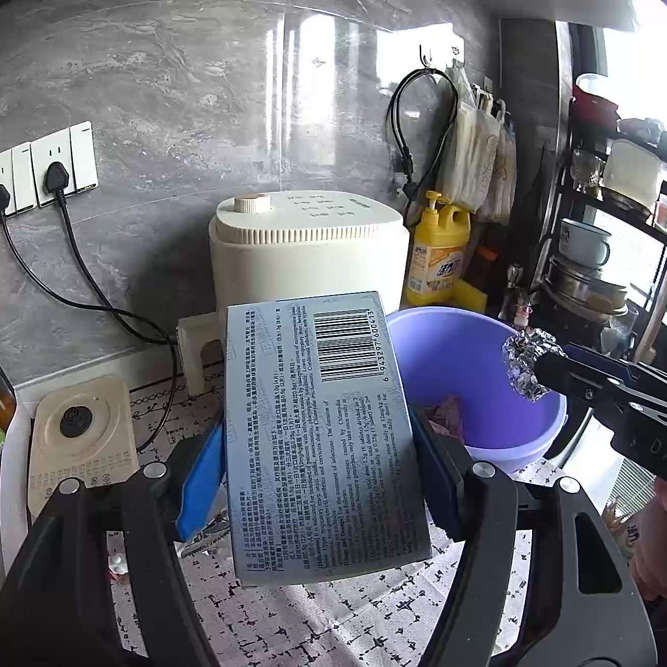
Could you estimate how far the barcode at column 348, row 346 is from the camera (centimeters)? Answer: Around 11.3 centimeters
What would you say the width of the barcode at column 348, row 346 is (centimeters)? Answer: Around 2.2 centimeters
